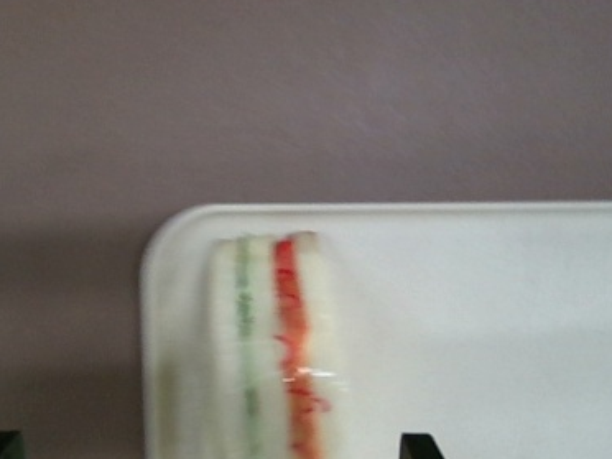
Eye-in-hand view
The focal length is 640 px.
(1) What's the range from the camera to the sandwich @ (282, 417), in cm? Number only.
Solution: 22.8
(2) Find the depth of the cream tray @ (558, 359). Report lengths in cm. Number only.
Solution: 32.3
(3) Distance of the spot at (459, 160) from camera < 10 cm? (Y/N)
Solution: N.
(4) Which sits closer to the camera, the spot at (288, 257) or the spot at (509, 306), in this frame?
Solution: spot at (288, 257)
(5) what is distance of the spot at (120, 120) to the camera
Report lengths in cm. Number only.
Solution: 28.5
(6) From the camera, how far is the spot at (571, 451), in cm? Number only.
Solution: 32.8
(7) How far from the camera would you say the spot at (56, 222) is, in cm? Number only.
Solution: 28.4
(8) i need the depth for the spot at (7, 122)
Report lengths in cm. Number only.
Solution: 27.8
